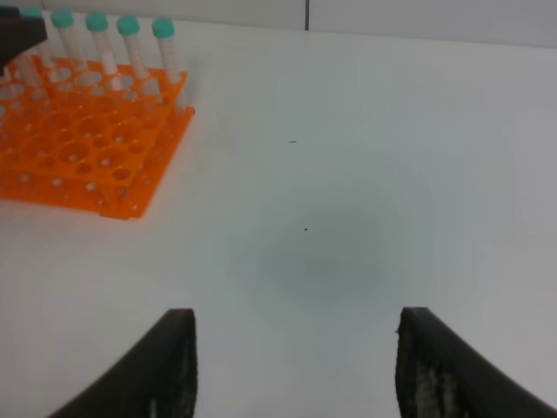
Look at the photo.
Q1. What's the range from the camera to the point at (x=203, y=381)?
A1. 40.2 cm

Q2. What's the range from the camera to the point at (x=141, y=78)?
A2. 54.5 cm

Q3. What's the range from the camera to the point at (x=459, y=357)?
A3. 9.4 cm

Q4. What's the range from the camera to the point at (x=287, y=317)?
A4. 43.8 cm

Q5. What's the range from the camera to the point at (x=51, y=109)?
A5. 52.9 cm

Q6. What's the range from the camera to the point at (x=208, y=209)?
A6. 51.1 cm

